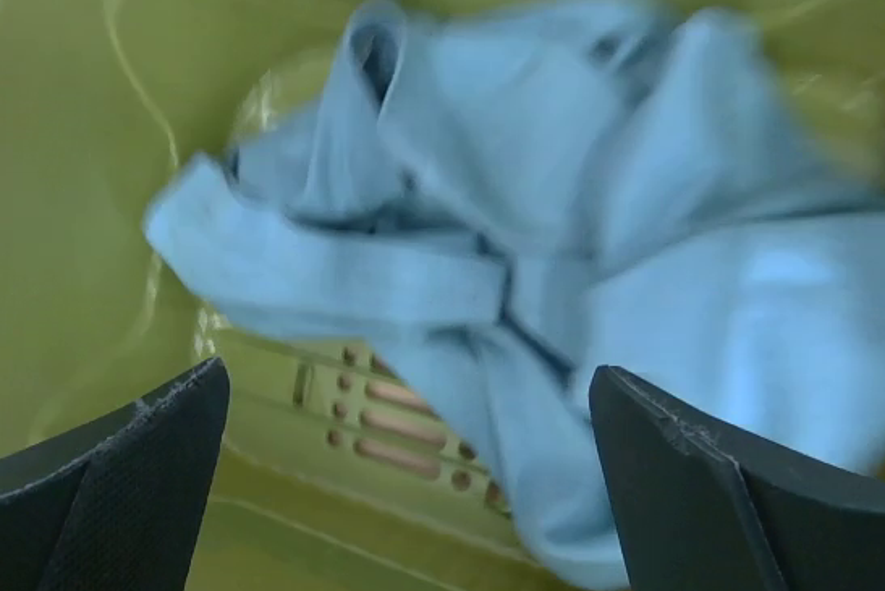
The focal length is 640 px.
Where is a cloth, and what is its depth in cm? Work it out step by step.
Pixel: (521, 198)
Edge pixels: (437, 410), (772, 75)
Size in pixels = sqrt((772 - 437)^2 + (410 - 75)^2) = 474 px
True size ≈ 20.1 cm
Depth = focal length * true size / size in pixels = 640 * 20.1 / 474 = 27.1 cm
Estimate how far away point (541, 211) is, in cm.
25.7
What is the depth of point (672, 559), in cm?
10.5
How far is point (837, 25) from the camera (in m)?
0.217
